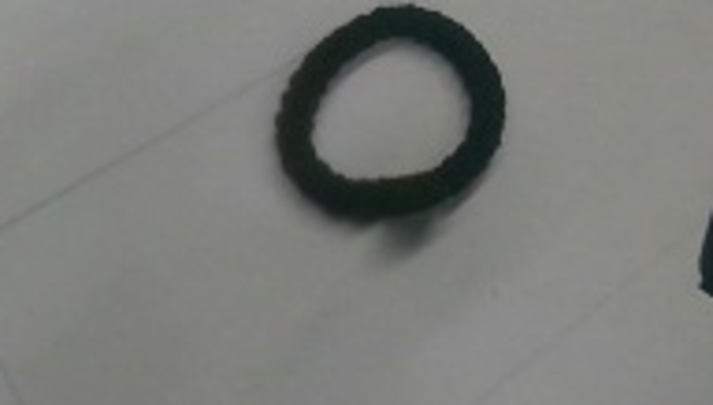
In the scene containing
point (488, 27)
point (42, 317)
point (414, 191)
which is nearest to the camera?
point (42, 317)

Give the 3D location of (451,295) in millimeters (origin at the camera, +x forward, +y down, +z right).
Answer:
(186, 21, 21)

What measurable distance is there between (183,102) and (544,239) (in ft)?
0.304

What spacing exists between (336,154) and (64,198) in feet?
0.215

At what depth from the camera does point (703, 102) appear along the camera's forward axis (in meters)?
0.220

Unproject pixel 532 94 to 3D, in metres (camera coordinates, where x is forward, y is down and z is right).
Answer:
(0.213, -0.028, 0.044)

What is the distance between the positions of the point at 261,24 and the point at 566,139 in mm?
83

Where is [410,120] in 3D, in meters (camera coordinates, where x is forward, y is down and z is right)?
(0.204, -0.020, 0.013)

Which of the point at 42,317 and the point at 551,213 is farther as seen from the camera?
the point at 551,213

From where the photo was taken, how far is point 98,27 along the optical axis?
0.203m

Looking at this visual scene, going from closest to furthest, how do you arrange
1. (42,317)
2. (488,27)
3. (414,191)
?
(42,317) < (414,191) < (488,27)

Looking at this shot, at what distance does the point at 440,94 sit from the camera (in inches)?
8.23

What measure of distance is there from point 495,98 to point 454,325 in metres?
0.059

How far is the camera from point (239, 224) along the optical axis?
0.608 feet

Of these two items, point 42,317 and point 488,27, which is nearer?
point 42,317

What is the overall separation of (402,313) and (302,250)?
0.026m

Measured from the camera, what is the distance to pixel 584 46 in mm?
222

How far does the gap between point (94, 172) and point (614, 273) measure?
0.123m

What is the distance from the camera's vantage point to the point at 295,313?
178mm

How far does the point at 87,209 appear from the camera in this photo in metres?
0.181

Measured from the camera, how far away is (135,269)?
0.580 ft

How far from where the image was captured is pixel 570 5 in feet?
0.747

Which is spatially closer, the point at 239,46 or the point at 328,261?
the point at 328,261
